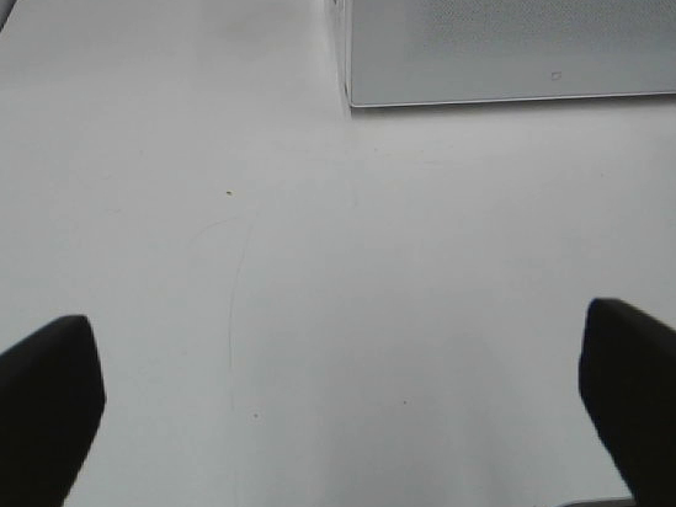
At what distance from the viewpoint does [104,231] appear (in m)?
0.47

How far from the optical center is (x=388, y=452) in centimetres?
36.6

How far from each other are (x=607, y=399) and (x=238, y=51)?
563 millimetres

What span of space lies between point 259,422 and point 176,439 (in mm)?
49

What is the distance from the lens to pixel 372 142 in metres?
0.52

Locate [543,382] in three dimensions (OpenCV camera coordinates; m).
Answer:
(0.129, 0.080, 0.390)

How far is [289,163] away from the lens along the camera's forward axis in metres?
0.51

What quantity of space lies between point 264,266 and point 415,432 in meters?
0.16

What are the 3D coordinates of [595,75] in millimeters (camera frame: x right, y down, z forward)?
(222, -153, 516)

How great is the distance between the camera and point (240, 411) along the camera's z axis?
0.38 meters

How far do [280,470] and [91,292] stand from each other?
7.33 inches

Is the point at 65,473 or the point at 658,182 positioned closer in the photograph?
the point at 65,473

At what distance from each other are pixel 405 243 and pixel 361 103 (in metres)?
0.14

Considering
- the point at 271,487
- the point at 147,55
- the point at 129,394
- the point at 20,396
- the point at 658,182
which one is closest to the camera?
the point at 20,396

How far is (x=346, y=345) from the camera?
1.337 feet

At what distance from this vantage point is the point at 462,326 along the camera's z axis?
414 millimetres

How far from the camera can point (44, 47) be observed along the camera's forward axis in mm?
612

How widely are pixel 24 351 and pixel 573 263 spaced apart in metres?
0.41

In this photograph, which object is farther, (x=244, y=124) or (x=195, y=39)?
(x=195, y=39)

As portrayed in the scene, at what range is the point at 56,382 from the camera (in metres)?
0.11

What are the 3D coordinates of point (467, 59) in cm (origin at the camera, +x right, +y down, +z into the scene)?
(10.7, -16.0, 49.4)

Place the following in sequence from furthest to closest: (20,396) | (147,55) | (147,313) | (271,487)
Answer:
(147,55) → (147,313) → (271,487) → (20,396)

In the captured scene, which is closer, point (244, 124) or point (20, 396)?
point (20, 396)
